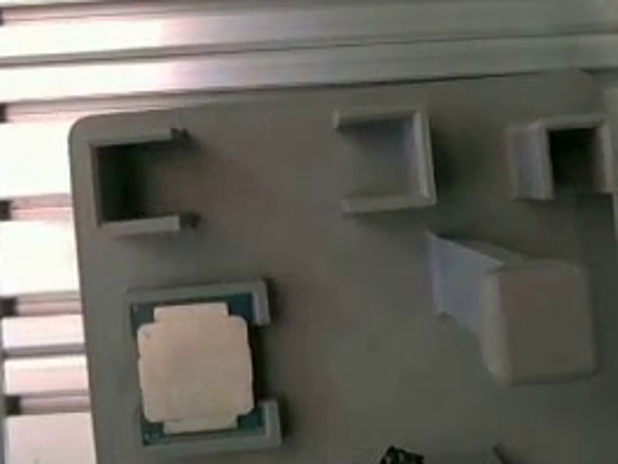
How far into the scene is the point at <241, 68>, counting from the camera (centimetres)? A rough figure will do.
38 cm.
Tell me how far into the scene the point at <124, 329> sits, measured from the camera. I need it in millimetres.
376 mm.
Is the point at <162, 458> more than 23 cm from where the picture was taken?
Yep.
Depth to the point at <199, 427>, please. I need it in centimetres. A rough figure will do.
37 cm.
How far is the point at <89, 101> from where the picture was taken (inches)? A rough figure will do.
15 in.
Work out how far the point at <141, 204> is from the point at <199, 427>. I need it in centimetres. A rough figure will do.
9 cm.
